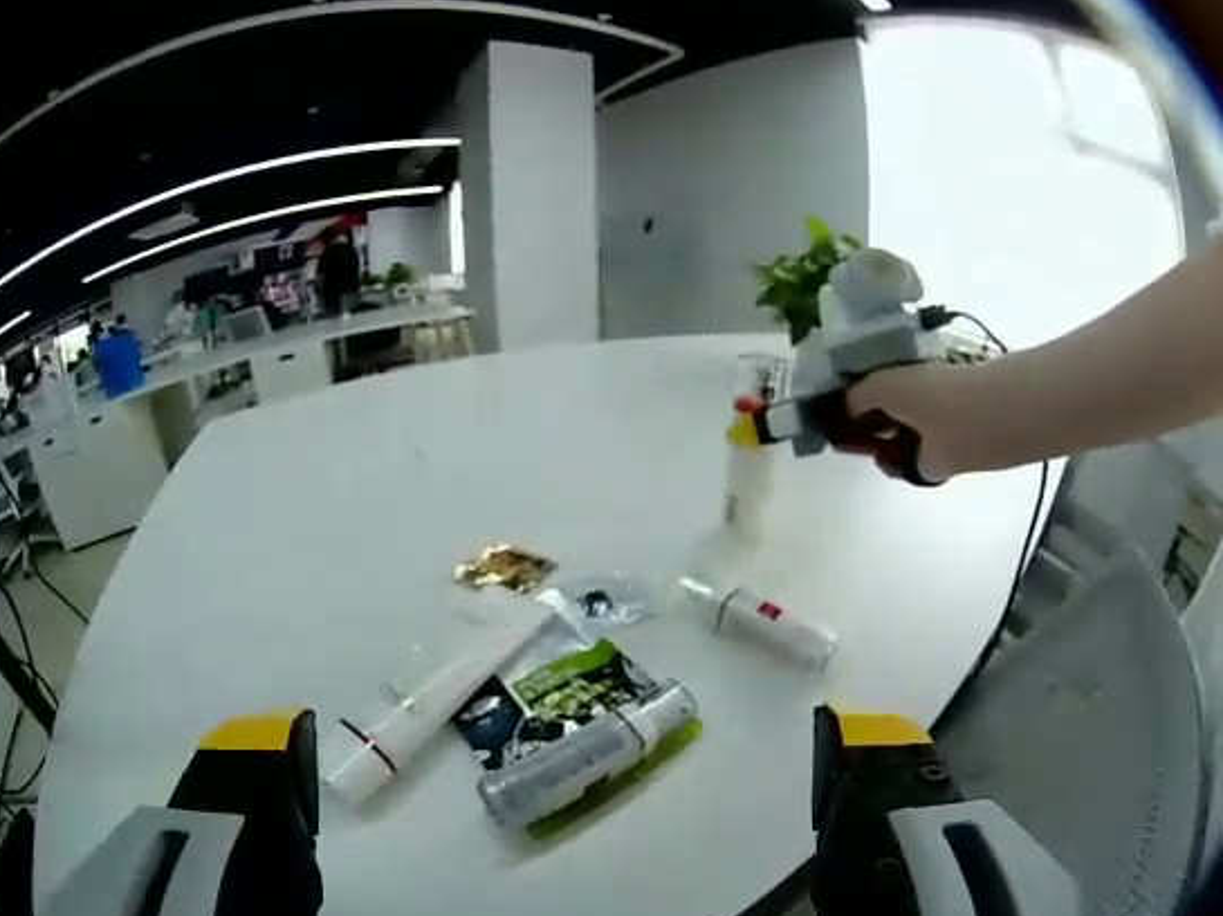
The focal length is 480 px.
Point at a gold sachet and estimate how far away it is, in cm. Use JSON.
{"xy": [501, 566], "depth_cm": 39.9}
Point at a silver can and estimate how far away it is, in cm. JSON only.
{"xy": [584, 757], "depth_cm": 20.9}
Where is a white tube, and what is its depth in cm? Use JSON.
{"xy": [438, 701], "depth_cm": 25.3}
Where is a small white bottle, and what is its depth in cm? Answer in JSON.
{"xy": [764, 623], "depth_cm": 28.9}
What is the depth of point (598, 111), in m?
2.854
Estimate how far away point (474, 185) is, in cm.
243.5
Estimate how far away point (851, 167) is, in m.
1.518
